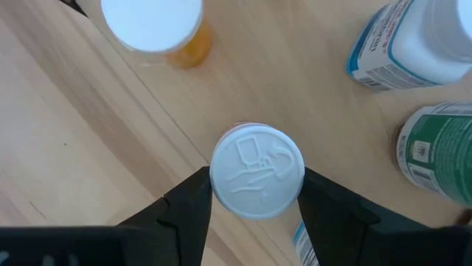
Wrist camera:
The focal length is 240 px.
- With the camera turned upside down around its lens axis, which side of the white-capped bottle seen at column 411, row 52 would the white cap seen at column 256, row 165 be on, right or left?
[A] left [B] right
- [B]
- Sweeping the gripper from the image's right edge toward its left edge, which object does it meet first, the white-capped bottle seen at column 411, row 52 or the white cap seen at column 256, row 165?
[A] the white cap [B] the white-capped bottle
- [B]
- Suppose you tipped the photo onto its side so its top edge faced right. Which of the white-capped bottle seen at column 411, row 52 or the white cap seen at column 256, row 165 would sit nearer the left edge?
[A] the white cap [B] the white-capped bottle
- [A]
